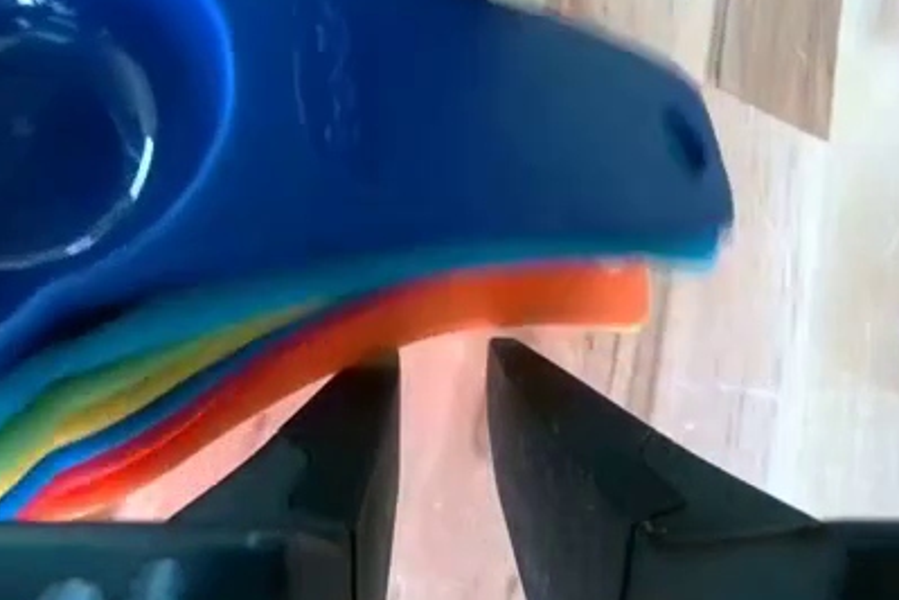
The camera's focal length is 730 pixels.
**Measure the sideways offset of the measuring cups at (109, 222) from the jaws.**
left 4.1 cm

